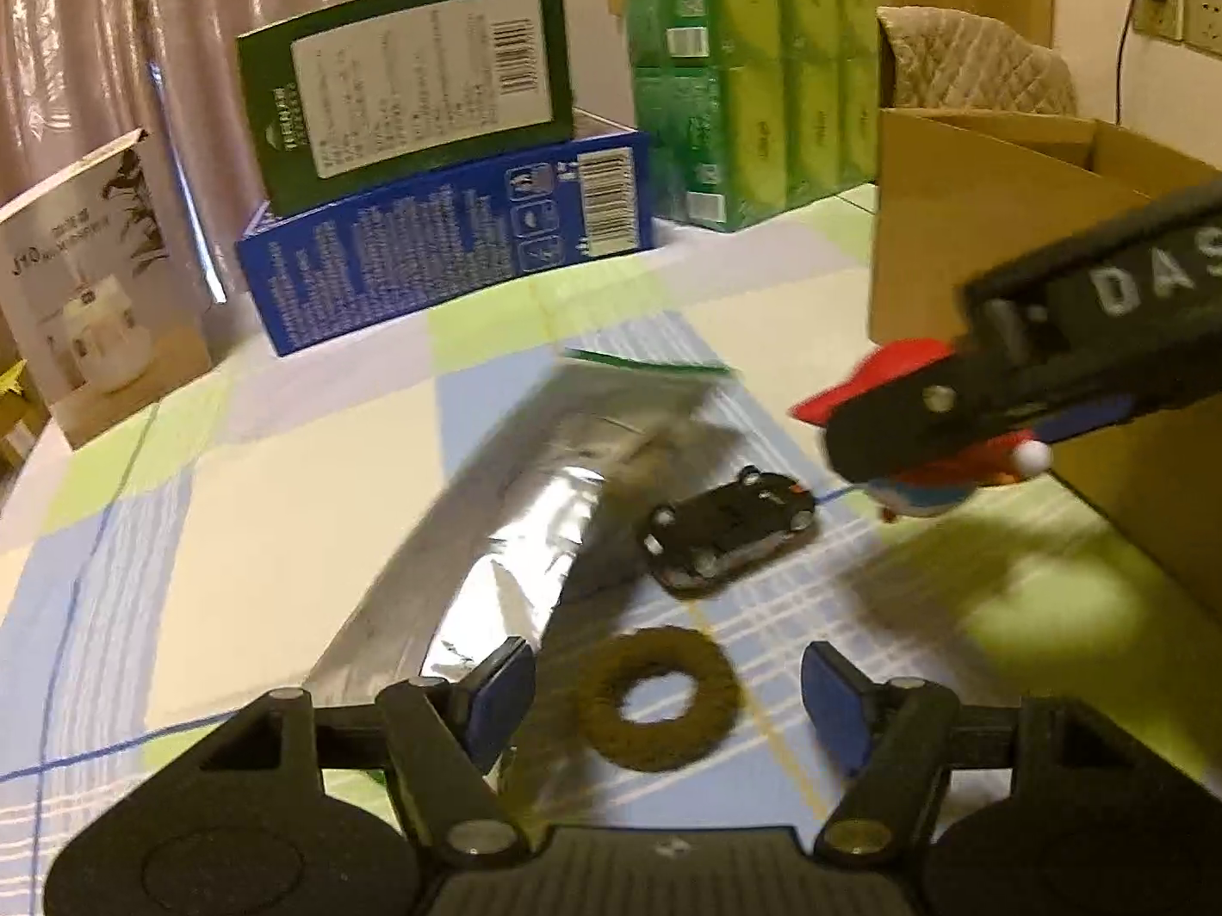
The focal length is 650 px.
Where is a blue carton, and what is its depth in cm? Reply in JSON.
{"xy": [370, 256], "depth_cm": 35.9}
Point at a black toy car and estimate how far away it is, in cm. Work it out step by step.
Location: (696, 540)
Opposite edges: (712, 490), (745, 564)
Apparent size = √((745 - 712)² + (564 - 490)²) = 81 px
True size ≈ 2.8 cm
Distance = focal length · true size / apparent size = 650 · 2.8 / 81 = 22.5 cm
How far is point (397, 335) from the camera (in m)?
0.374
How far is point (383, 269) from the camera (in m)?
0.369
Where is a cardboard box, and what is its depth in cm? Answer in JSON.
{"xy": [385, 85], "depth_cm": 29.7}
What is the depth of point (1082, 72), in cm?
64.1
